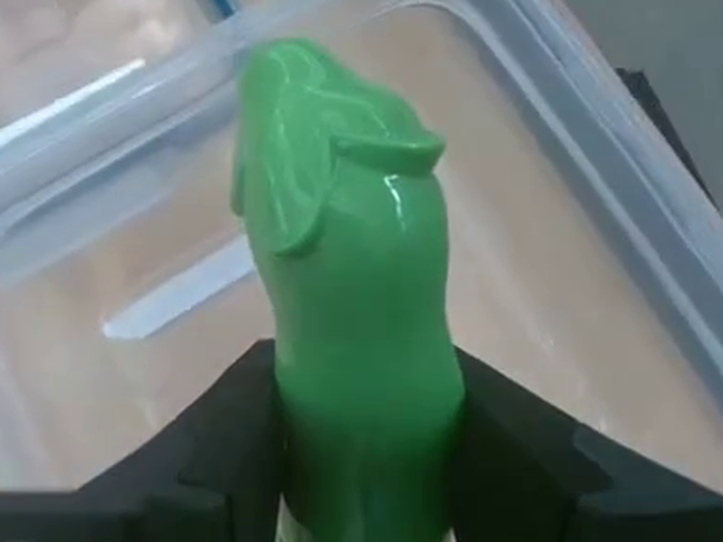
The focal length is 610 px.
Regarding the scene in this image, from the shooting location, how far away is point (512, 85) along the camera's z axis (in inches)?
6.90

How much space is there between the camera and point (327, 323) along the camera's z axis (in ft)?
0.270

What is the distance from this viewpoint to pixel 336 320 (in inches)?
3.22

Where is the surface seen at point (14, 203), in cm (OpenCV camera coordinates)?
(-8.8, -1.7, 14.6)

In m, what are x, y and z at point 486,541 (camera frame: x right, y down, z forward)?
(0.016, 0.035, 0.081)

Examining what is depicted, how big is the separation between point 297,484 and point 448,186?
145mm

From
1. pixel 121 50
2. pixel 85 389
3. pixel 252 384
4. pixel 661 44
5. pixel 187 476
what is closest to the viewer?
pixel 187 476

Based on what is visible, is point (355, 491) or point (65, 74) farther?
point (65, 74)

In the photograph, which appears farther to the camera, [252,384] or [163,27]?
[163,27]

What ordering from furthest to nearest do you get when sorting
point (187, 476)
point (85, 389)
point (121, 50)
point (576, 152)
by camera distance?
point (121, 50) > point (85, 389) > point (576, 152) > point (187, 476)

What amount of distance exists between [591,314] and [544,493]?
0.491 ft

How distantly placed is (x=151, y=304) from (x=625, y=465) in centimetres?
16.7

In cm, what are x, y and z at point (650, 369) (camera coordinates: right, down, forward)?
(9.0, 3.1, 20.3)

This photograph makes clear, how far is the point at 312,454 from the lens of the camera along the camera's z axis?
8.6cm

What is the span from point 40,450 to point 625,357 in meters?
0.191

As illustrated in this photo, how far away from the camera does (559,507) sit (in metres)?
0.063

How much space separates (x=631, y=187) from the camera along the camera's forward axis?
15.8cm

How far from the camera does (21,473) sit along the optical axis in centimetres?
12.9

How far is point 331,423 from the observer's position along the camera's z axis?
0.276 ft

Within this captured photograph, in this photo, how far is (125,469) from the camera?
0.061 metres

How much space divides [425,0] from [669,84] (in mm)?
1160

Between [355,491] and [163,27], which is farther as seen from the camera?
[163,27]

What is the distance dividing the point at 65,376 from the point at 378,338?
0.505ft
